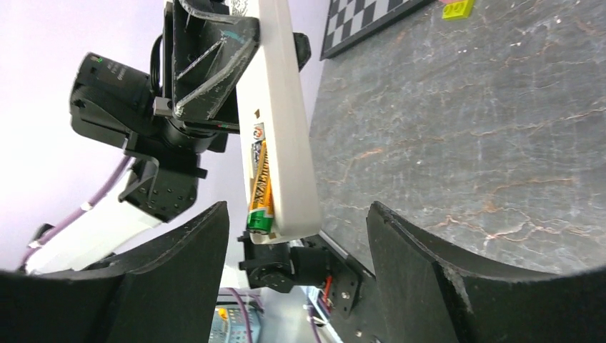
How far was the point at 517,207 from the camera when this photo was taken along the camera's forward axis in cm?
25.8

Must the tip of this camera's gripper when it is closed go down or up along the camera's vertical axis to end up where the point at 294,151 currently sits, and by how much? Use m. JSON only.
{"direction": "up", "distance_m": 0.025}

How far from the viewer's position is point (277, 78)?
138mm

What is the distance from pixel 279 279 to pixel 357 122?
28.0 centimetres

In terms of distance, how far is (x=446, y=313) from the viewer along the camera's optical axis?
6.9 cm

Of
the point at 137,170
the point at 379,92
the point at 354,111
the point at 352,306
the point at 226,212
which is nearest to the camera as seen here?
the point at 226,212

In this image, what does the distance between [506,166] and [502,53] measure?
0.368 feet

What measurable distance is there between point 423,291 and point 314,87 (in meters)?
0.68

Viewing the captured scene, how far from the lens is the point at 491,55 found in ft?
1.00

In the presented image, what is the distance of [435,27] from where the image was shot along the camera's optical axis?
0.38 meters

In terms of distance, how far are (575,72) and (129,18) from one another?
705mm

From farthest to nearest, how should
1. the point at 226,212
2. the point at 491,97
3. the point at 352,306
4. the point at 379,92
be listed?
the point at 379,92 > the point at 352,306 > the point at 491,97 > the point at 226,212

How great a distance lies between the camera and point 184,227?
0.11 meters

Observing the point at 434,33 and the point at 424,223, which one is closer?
the point at 424,223

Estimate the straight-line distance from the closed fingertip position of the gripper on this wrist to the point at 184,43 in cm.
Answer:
13.4

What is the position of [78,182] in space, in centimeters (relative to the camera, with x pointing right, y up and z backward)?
(-46.4, -2.1, -63.7)

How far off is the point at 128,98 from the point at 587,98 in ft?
1.16

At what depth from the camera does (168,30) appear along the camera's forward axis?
214 mm

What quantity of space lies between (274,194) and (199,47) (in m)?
0.13

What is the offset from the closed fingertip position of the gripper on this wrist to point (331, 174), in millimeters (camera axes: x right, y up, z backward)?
(57, 13, -426)

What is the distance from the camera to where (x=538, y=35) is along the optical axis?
266 millimetres

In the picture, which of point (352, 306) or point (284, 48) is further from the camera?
point (352, 306)

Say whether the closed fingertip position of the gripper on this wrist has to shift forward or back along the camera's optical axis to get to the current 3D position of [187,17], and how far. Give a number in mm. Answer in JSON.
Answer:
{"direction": "forward", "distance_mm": 48}

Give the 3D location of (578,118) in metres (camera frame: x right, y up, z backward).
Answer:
(0.207, 0.040, -0.229)

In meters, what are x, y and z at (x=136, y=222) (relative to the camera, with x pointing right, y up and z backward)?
(-0.180, -0.055, -0.335)

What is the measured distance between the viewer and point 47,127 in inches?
23.60

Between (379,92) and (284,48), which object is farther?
(379,92)
